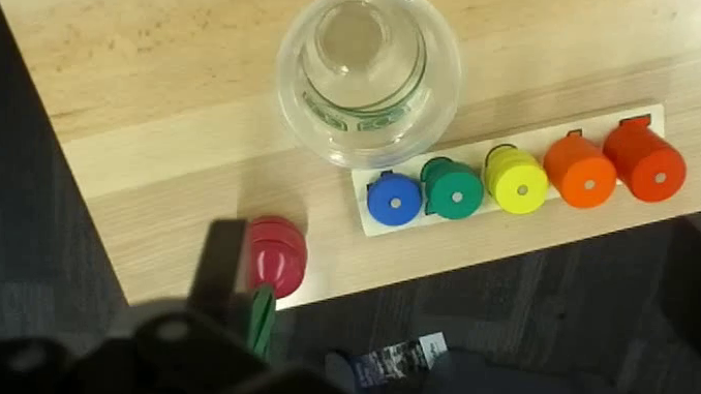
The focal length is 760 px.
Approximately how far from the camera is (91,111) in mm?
514

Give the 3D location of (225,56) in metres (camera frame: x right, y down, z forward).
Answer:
(-0.083, -0.093, 0.503)

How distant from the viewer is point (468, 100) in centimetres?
52.0

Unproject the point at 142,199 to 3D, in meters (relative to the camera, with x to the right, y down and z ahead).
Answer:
(-0.149, 0.002, 0.540)

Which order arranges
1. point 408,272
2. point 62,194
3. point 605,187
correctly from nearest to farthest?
point 605,187, point 408,272, point 62,194

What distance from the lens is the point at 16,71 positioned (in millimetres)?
1326

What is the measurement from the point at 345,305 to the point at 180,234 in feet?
3.34

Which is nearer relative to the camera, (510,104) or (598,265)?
(510,104)

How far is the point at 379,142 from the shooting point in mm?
511

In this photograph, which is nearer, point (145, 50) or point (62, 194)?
point (145, 50)

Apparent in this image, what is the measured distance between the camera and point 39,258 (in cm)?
146.5

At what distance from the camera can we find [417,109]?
1.685ft

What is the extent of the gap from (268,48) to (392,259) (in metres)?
0.18

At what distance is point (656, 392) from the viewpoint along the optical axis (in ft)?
5.38

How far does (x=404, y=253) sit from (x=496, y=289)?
1018 mm

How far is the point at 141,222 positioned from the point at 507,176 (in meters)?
0.26

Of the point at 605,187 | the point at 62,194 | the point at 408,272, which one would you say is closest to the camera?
the point at 605,187

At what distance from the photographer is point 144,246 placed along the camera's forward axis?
0.55 m

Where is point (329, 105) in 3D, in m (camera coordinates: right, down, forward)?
(-0.014, -0.060, 0.506)

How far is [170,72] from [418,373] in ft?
3.99

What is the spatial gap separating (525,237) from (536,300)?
40.79 inches

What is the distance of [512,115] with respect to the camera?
52.6 centimetres

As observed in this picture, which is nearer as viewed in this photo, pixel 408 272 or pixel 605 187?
pixel 605 187
